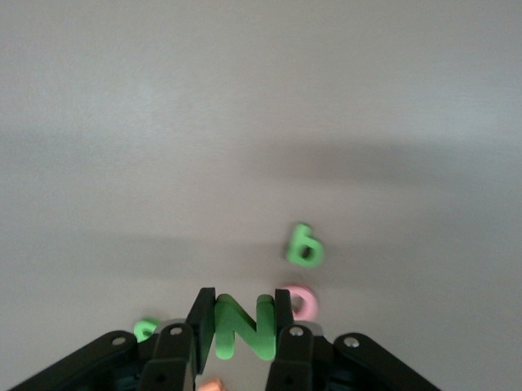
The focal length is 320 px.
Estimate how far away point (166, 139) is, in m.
0.240
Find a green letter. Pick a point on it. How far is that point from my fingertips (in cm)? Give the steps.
Where the fingertips would meet: pixel (243, 318), depth ≈ 16.4 cm
Green letter: pixel (305, 252), depth ≈ 25.4 cm
Ahead = object depth - fingertip depth = 25.4 - 16.4 = 9.0 cm
Right of the fingertips ≈ 4.4 cm
Down from the fingertips ≈ -1.9 cm
Distance = sqrt(ahead^2 + right^2 + down^2) = sqrt(9.0^2 + 4.4^2 + (-1.9)^2) = 10.2 cm
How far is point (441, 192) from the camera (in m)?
0.244
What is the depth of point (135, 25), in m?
0.224
